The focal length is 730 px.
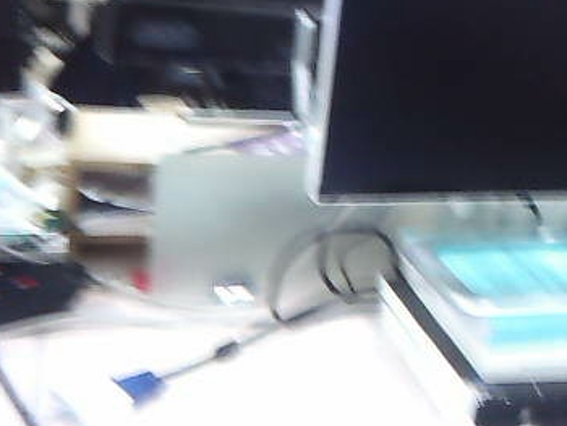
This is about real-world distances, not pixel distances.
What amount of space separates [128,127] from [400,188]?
38.3cm

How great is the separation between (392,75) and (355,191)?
97 millimetres

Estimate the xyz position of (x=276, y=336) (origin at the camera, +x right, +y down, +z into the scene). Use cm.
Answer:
(-0.6, 11.2, 68.5)

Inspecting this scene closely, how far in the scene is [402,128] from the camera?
567 mm

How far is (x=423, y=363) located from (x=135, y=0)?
1.634ft

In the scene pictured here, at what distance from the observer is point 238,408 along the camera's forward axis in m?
0.585

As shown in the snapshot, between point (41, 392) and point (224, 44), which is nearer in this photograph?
point (41, 392)

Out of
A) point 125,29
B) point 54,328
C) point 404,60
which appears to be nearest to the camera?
point 404,60

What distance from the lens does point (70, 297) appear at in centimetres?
71.0

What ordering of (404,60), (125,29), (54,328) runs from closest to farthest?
(404,60) → (54,328) → (125,29)

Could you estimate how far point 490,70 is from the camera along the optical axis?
1.852ft

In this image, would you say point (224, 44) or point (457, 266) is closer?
point (457, 266)

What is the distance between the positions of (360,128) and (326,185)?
52 mm

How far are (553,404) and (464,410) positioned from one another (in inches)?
2.78

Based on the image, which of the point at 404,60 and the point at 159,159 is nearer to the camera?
the point at 404,60

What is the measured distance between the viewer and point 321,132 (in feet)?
1.815

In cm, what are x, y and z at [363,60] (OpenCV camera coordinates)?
(5.9, -11.3, 53.6)

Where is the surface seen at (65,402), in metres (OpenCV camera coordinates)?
(-0.164, 0.142, 0.576)

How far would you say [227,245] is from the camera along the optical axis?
751mm

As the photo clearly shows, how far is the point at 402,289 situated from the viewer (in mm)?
705

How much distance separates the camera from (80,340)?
655mm

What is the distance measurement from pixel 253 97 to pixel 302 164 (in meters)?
0.208

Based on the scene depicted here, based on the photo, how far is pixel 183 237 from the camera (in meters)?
0.741
